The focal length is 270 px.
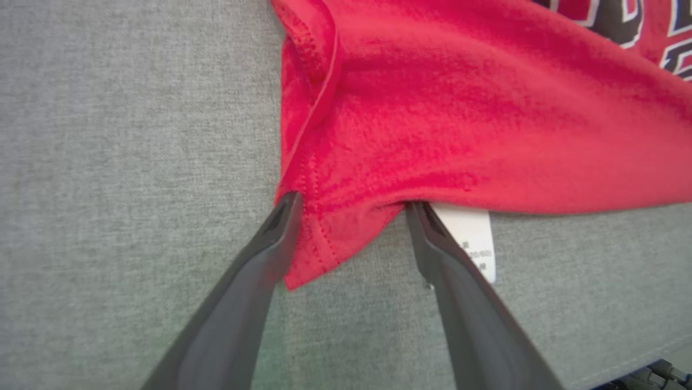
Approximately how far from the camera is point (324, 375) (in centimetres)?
9.2

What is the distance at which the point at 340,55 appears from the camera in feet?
0.331

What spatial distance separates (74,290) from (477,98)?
16.8cm

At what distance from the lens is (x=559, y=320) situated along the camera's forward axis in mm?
109

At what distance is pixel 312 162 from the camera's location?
10.1 centimetres

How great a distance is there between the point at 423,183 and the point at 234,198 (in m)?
0.072

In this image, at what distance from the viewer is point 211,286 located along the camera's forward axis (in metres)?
0.091

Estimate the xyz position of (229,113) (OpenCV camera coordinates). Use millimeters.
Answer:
(-46, -28, 103)

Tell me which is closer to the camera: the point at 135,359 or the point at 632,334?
the point at 135,359

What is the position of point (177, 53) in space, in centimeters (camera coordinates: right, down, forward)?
(-6.9, -5.4, 10.6)

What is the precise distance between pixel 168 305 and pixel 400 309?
0.083 metres

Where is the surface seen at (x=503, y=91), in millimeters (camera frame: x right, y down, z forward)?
(68, -40, 112)

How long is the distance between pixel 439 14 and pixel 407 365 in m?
0.146

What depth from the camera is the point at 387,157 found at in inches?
4.12

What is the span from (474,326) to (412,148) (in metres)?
0.067

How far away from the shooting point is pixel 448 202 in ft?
0.338

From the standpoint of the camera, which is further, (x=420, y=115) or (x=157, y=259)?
(x=420, y=115)

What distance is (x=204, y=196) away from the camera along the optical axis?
9.6cm

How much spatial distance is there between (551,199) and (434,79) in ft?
0.235

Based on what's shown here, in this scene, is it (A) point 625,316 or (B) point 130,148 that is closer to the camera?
(B) point 130,148

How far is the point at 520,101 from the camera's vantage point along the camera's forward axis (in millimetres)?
113
